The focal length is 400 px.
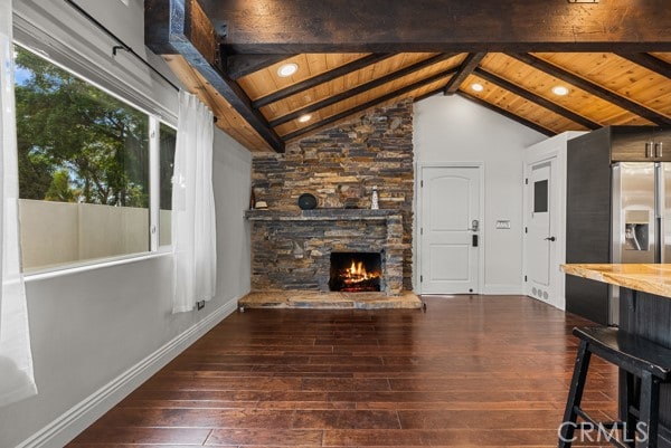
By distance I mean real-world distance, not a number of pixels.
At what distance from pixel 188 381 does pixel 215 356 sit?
0.48 meters

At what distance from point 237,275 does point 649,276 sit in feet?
13.9

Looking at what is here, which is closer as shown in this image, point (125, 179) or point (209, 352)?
point (125, 179)

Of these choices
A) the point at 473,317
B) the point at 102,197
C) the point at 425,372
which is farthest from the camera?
the point at 473,317

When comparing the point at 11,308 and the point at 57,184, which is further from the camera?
the point at 57,184

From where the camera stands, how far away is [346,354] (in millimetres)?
3309

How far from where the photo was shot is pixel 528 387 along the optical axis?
269cm

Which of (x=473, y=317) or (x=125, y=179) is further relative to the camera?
(x=473, y=317)

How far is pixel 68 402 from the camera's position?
2.00 meters

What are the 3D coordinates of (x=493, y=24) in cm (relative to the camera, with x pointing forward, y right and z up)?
(248, 99, 126)

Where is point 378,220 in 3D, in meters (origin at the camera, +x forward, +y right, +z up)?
(5.64, 0.61, 0.05)

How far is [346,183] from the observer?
5.77 m

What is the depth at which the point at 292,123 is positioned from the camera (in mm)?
4988

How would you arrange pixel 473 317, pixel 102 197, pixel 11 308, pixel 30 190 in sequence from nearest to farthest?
pixel 11 308, pixel 30 190, pixel 102 197, pixel 473 317

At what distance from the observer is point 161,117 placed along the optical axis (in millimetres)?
2959

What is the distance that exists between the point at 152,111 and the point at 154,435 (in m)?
2.09

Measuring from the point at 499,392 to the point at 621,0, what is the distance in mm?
2588

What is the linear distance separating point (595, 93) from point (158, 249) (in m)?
4.77

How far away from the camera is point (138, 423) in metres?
2.20

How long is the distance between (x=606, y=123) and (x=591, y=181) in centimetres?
113

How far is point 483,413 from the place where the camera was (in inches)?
91.6

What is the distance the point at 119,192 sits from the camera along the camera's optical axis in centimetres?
257

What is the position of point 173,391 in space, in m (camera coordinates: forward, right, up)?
(2.60, -1.06, -1.10)
